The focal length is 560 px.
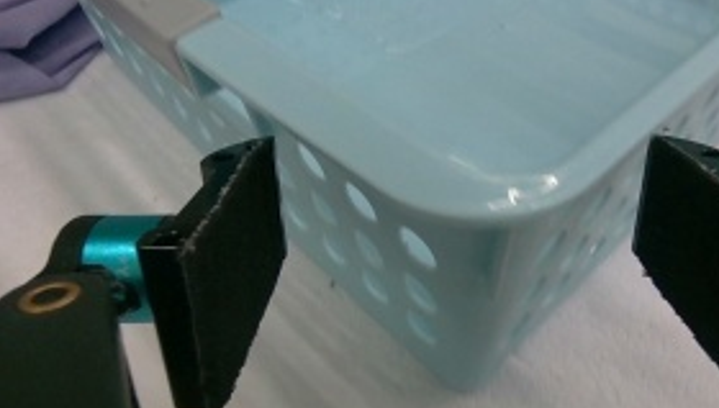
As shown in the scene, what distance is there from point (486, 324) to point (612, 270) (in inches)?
2.50

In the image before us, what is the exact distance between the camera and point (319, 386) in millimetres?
138

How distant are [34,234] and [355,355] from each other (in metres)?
0.105

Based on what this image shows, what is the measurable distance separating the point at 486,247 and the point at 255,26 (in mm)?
194

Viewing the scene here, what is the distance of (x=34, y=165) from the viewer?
0.642ft

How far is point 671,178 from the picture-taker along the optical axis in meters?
0.089

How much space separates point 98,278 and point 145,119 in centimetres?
14.7

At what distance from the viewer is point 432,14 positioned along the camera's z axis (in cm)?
24.7

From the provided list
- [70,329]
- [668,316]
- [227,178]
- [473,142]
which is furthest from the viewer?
[473,142]

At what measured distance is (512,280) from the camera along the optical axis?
0.105 metres

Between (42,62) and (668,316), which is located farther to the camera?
(42,62)

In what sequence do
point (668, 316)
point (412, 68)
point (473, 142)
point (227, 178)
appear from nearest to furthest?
1. point (227, 178)
2. point (668, 316)
3. point (473, 142)
4. point (412, 68)

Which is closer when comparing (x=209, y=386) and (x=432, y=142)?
(x=209, y=386)

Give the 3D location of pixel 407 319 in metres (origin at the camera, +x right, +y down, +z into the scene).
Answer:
(0.011, 0.027, 0.131)

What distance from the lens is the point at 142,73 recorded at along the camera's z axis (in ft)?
0.656

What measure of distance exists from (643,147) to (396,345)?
79 mm

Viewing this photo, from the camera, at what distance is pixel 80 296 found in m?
0.070

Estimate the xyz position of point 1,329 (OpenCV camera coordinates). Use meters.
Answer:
(-0.039, 0.014, 0.065)

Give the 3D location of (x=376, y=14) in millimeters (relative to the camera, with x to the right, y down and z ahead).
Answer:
(8, -84, 248)

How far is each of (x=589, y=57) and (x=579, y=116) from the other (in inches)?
1.54

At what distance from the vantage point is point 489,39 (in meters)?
0.233

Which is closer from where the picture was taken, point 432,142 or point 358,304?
point 358,304

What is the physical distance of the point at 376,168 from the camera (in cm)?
8.4
